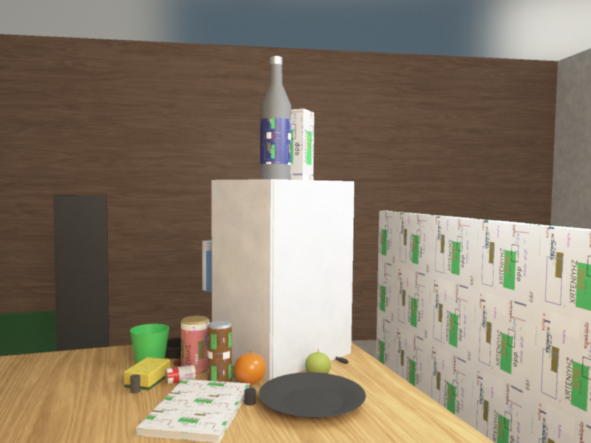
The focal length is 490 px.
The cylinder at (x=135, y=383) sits 40.0 inches from the camera.
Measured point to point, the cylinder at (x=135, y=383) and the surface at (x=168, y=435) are 8.4 inches apart.
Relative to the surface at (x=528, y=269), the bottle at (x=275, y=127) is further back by 7.6 inches.
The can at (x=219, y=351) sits 41.2 inches from the camera.
